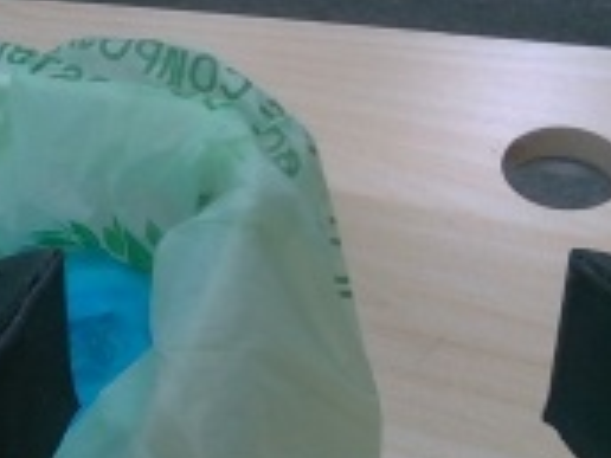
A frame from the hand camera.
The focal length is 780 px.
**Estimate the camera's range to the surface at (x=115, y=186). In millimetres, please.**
165 millimetres

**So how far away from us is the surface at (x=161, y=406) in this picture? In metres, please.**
0.108 metres

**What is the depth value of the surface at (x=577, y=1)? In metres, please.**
1.480 metres

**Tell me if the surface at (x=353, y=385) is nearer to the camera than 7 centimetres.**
no

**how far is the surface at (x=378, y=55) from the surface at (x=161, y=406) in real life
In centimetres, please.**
32.0 centimetres

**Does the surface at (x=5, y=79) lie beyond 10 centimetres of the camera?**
yes

